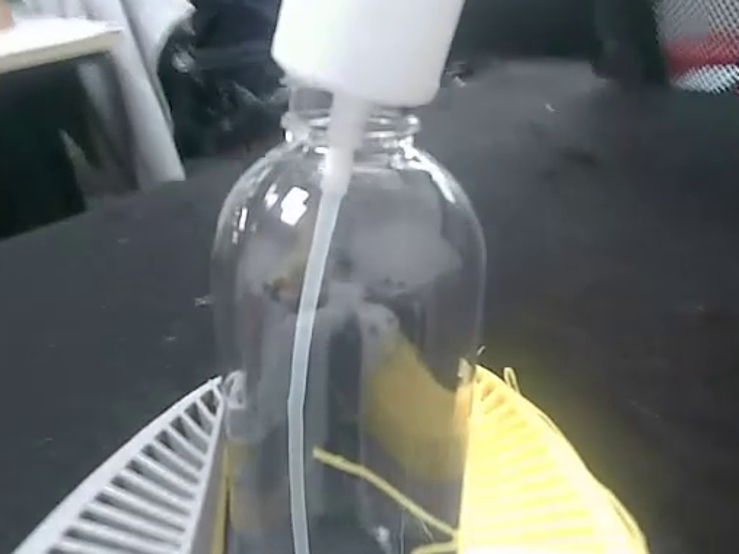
Operator: farther from camera: point (0, 368) or point (140, 422)?
Robot: point (0, 368)
Operator: How much distance separates the camera from point (612, 35), in inches? No need to be exact.
Robot: 19 inches
Operator: Assess if point (143, 209) is at a larger distance from the camera than point (564, 346). True or false?
Robot: true
Operator: What's the camera depth reading for point (150, 524), in inches? No need to be exact.
Robot: 3 inches
Operator: I need to know: is point (643, 464) over 20 inches from the camera? True or false?
Robot: false
